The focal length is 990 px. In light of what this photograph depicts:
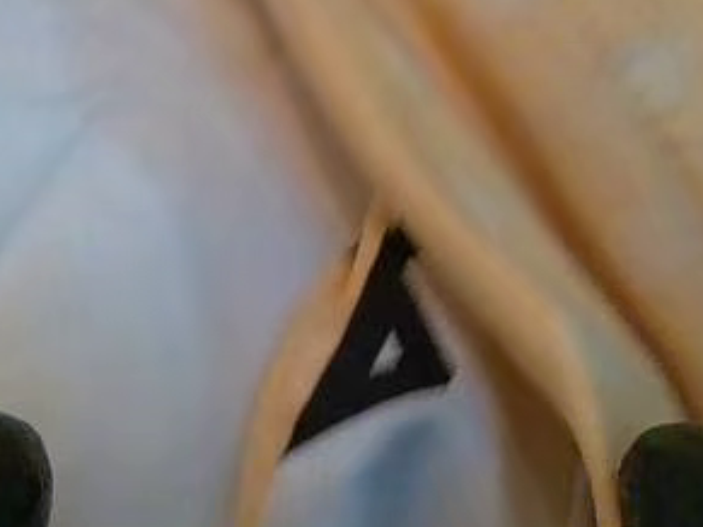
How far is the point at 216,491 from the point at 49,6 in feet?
0.344

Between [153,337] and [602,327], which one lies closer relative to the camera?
[602,327]

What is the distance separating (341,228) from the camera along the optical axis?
165 mm

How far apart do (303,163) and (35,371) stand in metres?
0.057

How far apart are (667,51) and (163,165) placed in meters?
0.085

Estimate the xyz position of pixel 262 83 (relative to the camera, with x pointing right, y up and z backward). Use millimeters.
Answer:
(-16, 32, -179)

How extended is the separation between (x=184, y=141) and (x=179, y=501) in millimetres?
66

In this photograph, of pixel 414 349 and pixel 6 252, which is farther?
pixel 6 252

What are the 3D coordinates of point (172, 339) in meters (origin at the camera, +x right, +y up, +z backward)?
(-0.029, -0.013, -0.158)

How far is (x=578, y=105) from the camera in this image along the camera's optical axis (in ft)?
0.496

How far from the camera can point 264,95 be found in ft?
0.583

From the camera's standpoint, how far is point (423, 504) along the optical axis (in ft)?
0.428

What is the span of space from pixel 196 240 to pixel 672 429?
0.091 meters

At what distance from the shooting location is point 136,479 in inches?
5.87

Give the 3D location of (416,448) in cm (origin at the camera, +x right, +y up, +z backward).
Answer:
(0.8, -2.5, -13.1)

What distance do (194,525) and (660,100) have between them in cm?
9.5

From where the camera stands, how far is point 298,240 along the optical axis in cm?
16.5

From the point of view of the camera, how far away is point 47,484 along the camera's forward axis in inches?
4.11

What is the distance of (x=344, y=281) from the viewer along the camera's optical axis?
147 mm

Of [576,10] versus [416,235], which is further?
[576,10]

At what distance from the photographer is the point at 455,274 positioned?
0.130 m
